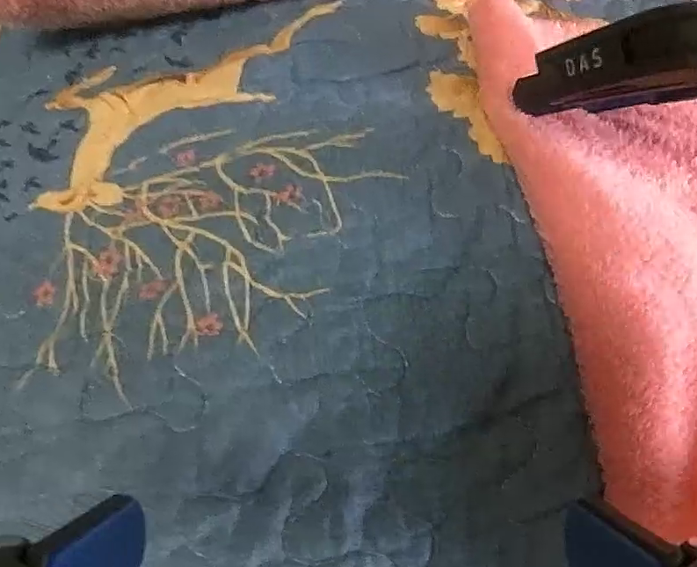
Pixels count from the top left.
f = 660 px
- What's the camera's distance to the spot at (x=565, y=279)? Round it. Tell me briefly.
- It's 24 cm away.
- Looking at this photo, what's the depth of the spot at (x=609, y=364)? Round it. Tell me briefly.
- 22 cm or so.
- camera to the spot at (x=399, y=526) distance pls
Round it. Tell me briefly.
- Roughly 20 cm.
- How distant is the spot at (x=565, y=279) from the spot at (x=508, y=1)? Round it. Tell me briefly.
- I get 16 cm.
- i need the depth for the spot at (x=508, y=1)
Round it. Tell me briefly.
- About 31 cm from the camera.
